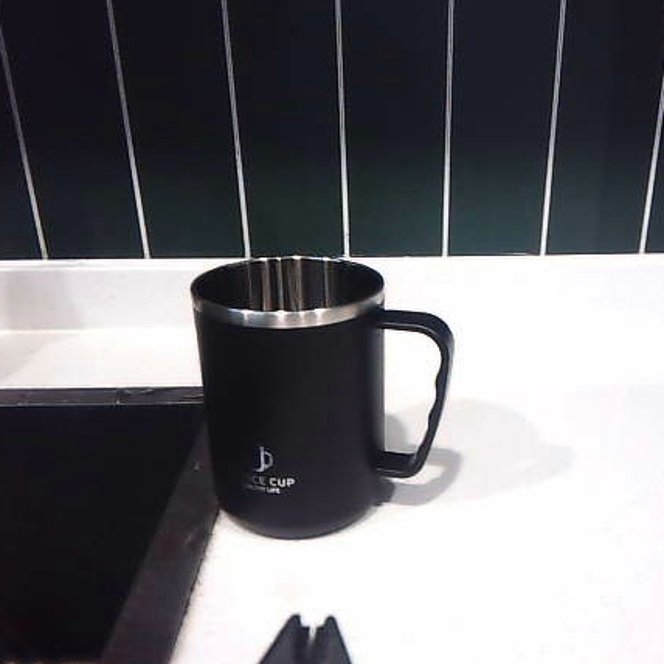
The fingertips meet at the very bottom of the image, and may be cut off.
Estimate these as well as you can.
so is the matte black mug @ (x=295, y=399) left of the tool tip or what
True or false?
true

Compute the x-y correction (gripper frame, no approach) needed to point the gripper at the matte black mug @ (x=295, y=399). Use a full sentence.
To center the matte black mug @ (x=295, y=399) on the tool axis, the gripper moves 1.3 in left and 3.2 in down.

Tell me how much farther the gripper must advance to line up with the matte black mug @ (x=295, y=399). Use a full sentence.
For the fingertips to be even with the matte black mug @ (x=295, y=399), the arm must advance 7.0 in.

